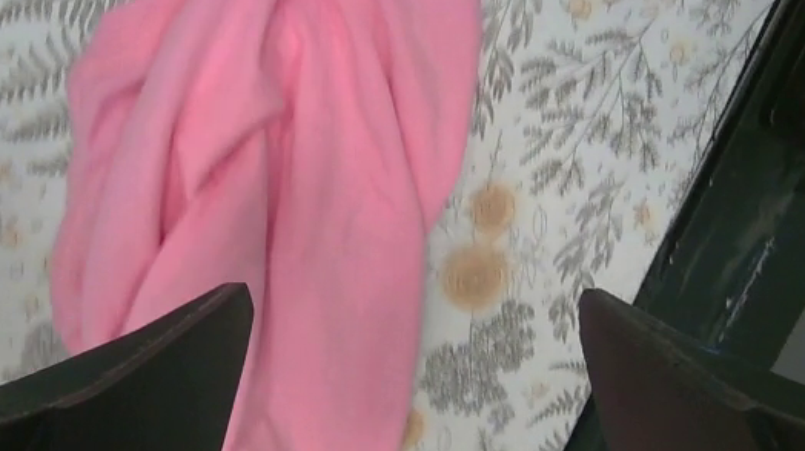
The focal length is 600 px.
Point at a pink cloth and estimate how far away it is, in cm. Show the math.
Position in the image: (271, 109)
Edges: (62, 224), (434, 220)
Apparent size = √((434 − 62)² + (224 − 220)²) = 372 px
Real size ≈ 18.6 cm
Distance = focal length × real size ÷ apparent size = 600 × 18.6 ÷ 372 = 30.0 cm
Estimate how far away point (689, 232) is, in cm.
38.1
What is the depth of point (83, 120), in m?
0.275
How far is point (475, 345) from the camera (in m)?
0.367
